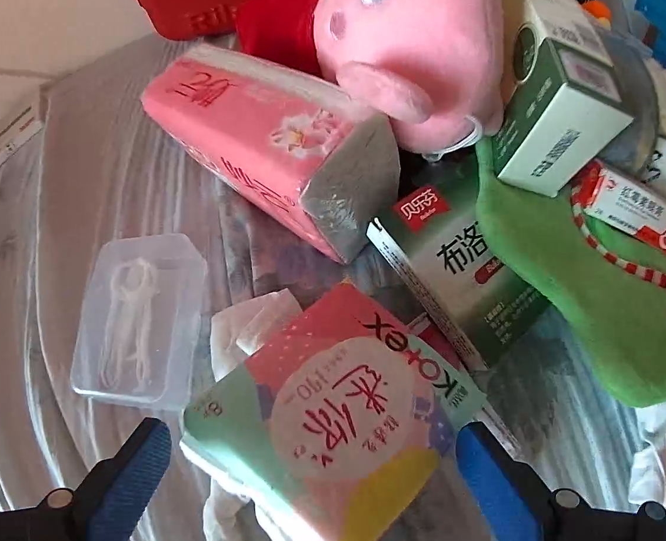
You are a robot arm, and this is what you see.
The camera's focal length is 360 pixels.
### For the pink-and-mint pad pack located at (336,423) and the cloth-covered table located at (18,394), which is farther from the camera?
the cloth-covered table

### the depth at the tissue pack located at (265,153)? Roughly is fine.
11 centimeters

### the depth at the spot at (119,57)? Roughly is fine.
36 centimeters

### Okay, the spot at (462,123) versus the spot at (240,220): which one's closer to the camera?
the spot at (462,123)

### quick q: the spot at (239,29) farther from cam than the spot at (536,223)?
yep

